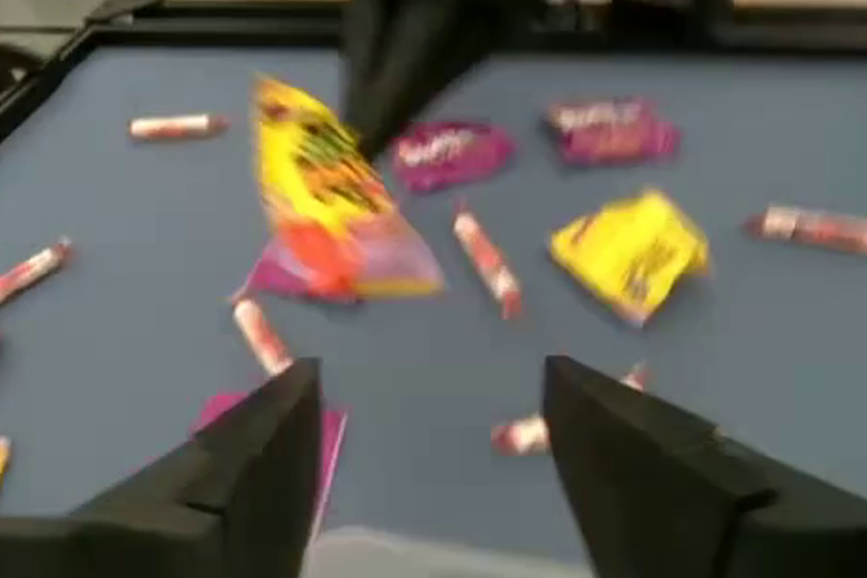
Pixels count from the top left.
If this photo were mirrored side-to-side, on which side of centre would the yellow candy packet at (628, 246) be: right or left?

Left.

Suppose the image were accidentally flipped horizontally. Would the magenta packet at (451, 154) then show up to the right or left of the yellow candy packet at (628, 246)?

Right.

